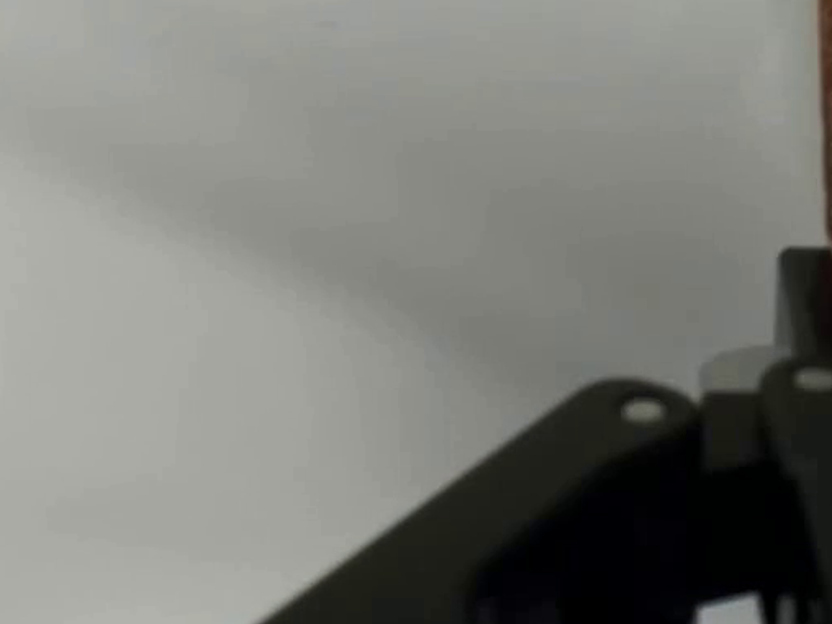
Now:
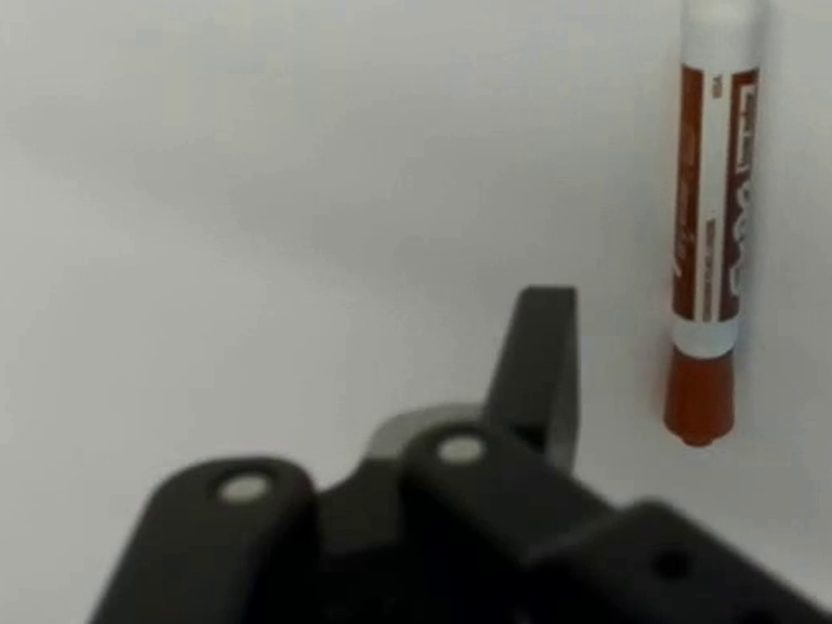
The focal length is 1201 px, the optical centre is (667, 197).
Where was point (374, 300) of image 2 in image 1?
[251, 211]
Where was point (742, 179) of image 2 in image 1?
moved
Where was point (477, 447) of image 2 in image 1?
on the gripper
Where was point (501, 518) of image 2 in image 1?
on the gripper
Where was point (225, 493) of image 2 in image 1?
on the gripper
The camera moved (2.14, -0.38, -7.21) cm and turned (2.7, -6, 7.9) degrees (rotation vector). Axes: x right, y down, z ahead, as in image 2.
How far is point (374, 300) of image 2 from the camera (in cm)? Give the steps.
Same point in image 1: (251, 211)
Lens distortion: small
Corrected for the turn = (251, 211) rotated by (-2.7, 6, -7.9) degrees = (396, 313)
Shift in x = 396 - 374 = 22 px
Pixels from centre = 396 - 667 = -271 px
Depth = (focal length × move right - pixels from centre × move ahead) / shift = (1201 × 2.14 - (-271) × (-7.21)) / 22 = (2570.14 - 1953.91) / 22 = 616.23 / 22 = 28.0 cm
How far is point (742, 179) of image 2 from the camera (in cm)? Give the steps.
Same point in image 1: it moved, so can't triangulate
Estimated depth ≈ 28.3 cm
